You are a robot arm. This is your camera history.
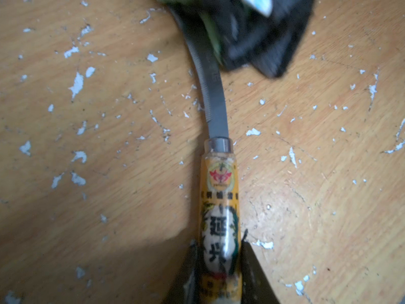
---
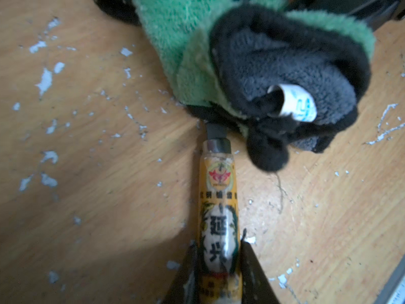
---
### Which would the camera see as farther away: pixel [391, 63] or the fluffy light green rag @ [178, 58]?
Pixel [391, 63]

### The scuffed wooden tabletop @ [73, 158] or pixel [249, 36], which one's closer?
Pixel [249, 36]

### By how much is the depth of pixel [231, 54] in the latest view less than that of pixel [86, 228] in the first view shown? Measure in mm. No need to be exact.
34 mm

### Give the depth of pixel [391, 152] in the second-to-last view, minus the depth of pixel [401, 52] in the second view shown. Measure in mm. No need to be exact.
-22 mm

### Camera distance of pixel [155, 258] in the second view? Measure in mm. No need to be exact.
94 mm

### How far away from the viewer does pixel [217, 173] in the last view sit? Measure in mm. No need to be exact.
85 mm

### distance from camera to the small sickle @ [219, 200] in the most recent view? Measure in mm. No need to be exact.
82 mm

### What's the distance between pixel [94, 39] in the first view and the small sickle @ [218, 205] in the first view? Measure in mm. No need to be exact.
120 mm

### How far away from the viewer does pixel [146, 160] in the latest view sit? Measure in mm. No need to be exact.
102 mm

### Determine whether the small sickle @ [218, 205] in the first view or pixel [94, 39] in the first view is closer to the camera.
The small sickle @ [218, 205] in the first view

